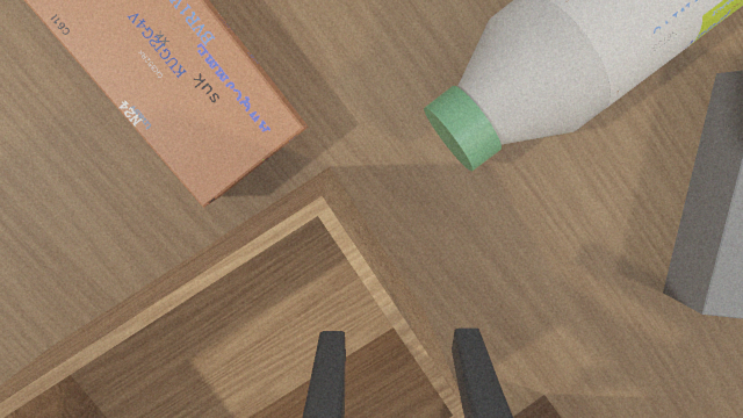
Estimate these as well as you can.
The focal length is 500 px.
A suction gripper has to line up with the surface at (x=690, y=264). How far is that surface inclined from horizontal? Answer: around 90°
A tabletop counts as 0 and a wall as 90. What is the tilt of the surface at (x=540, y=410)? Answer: around 90°
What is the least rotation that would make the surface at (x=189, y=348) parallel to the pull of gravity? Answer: around 90°
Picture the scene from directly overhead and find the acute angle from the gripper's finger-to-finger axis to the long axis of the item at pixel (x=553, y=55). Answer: around 37°
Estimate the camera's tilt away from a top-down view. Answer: around 11°
